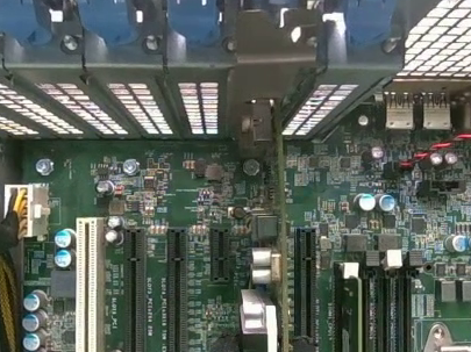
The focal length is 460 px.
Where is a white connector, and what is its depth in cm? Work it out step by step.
Pixel: (37, 193)
Endpoints: (26, 184), (26, 237)
Span in the image = 237 - 184 = 53 px
Actual span ≈ 2.3 cm
Depth = focal length × actual span / span in the image = 460 × 2.3 / 53 = 20.0 cm
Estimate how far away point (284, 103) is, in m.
0.16
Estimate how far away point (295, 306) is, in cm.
22.0
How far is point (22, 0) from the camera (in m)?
0.10
